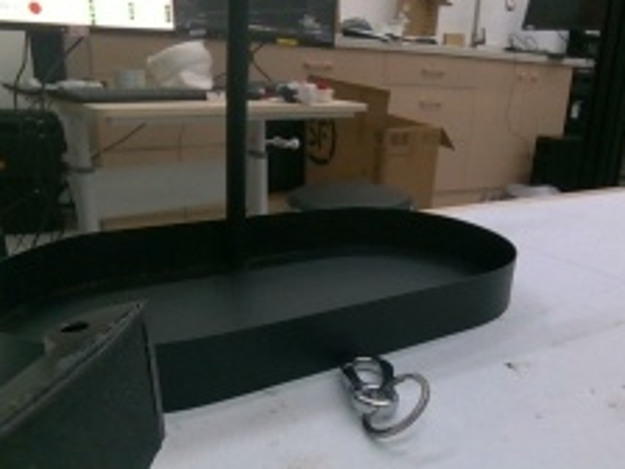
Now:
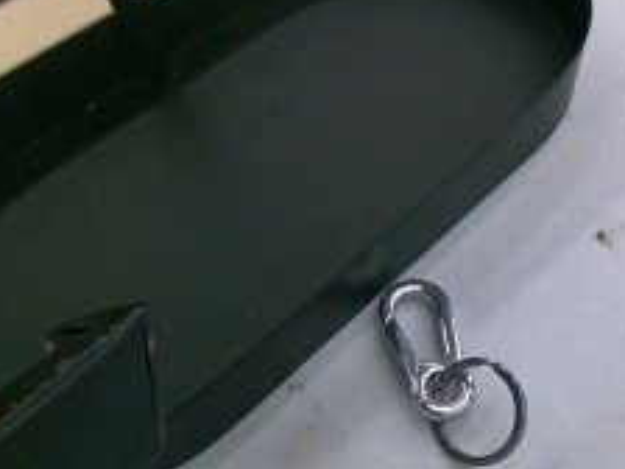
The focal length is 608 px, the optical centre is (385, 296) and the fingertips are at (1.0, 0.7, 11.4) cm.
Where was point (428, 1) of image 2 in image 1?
[420, 265]
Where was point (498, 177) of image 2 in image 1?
[443, 325]
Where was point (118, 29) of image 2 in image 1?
[224, 232]
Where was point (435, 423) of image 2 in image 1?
[365, 417]
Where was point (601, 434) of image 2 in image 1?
[487, 445]
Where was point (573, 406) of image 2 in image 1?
[469, 430]
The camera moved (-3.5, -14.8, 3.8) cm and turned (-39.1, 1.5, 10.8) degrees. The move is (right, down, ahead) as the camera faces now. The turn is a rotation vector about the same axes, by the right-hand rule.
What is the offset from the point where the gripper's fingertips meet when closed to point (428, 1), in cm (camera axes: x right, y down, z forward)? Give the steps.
In image 1: (420, 265)
Lens distortion: small
With the camera's turn undone = (420, 265) rotated by (39.1, -1.5, -10.8) degrees = (354, -256)
Shift in y = -256 − 1 = -257 px
Pixels from centre = -256 − 296 = -552 px
Depth = (focal length × move down − pixels from centre × move ahead) ÷ shift = (608 × (-14.8) − (-552) × 3.8) ÷ (-257) = (-8998.4 − (-2097.6)) ÷ (-257) = -6900.8 ÷ (-257) = 26.9 cm
Right of the camera = (x − centre x) × depth ÷ focal length = (428 − 385) × 26.9 ÷ 608 = 1.9 cm
Down from the camera = (y − centre y) × depth ÷ focal length = (1 − 296) × 26.9 ÷ 608 = -13.1 cm
From the fingertips = (right, down, depth) − fingertips = (1.9, -13.1, 26.9) − (1.0, 0.7, 11.4) = (0.9, -13.8, 15.5) cm
If I closed now, would that point be between the fingertips? no
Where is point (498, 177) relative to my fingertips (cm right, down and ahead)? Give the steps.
In image 1: (443, 325)
Lens distortion: small
With the camera's turn undone = (443, 325) rotated by (39.1, -1.5, -10.8) degrees = (397, -163)
Shift in y = -163 − 177 = -340 px
Pixels from centre = -163 − 296 = -459 px
Depth = (focal length × move down − pixels from centre × move ahead) ÷ shift = (608 × (-14.8) − (-459) × 3.8) ÷ (-340) = (-8998.4 − (-1744.2)) ÷ (-340) = -7254.2 ÷ (-340) = 21.3 cm
Right of the camera = (x − centre x) × depth ÷ focal length = (498 − 385) × 21.3 ÷ 608 = 4.0 cm
Down from the camera = (y − centre y) × depth ÷ focal length = (177 − 296) × 21.3 ÷ 608 = -4.2 cm
From the fingertips = (right, down, depth) − fingertips = (4.0, -4.2, 21.3) − (1.0, 0.7, 11.4) = (3.0, -4.9, 9.9) cm
If I closed now, would that point be between the fingertips? no
